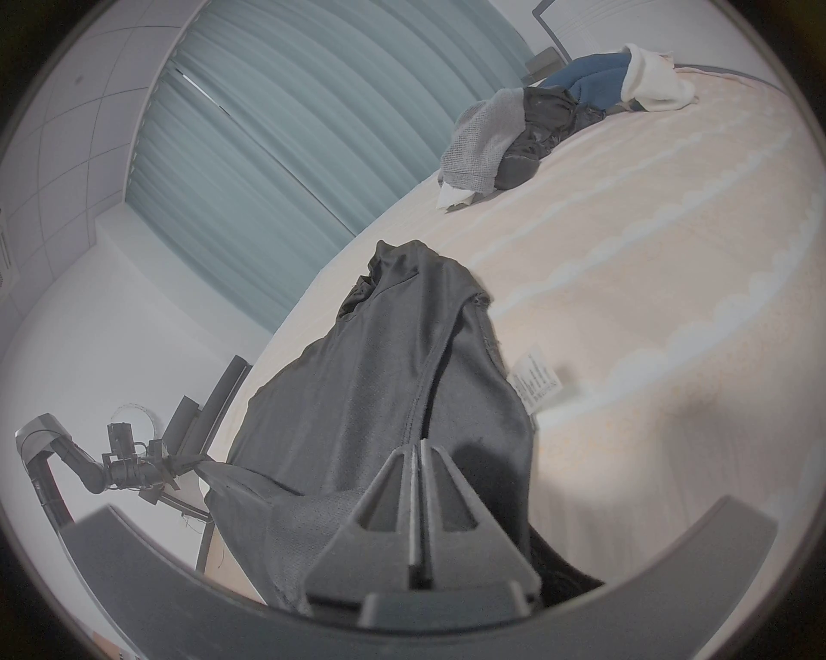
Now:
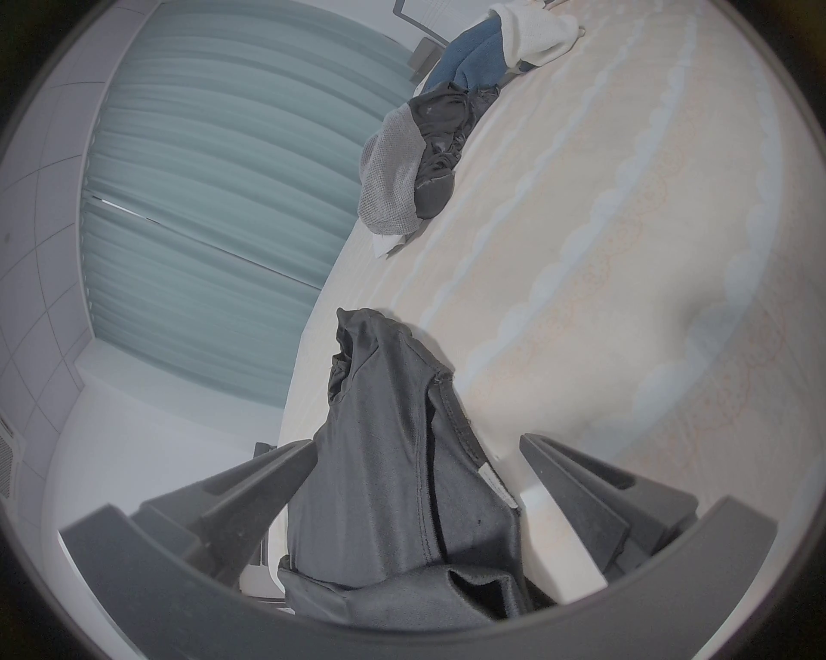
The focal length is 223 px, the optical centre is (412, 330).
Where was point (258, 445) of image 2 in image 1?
[236, 358]
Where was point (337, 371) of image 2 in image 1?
[357, 291]
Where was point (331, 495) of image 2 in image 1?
[302, 403]
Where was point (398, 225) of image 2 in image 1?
[475, 181]
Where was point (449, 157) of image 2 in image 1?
[540, 148]
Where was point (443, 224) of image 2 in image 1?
[517, 195]
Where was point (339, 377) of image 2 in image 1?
[357, 298]
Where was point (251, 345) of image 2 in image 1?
[269, 263]
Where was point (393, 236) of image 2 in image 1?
[464, 191]
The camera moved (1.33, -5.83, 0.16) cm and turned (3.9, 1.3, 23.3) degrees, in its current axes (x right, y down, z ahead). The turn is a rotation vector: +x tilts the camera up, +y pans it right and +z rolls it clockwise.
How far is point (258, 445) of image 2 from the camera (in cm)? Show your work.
Same point in image 1: (236, 358)
Lens distortion: too large to triangulate
Depth by eye ≈ 183.0 cm
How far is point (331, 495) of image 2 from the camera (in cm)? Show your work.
Same point in image 1: (302, 403)
Lens distortion: too large to triangulate
Depth by eye ≈ 23.8 cm
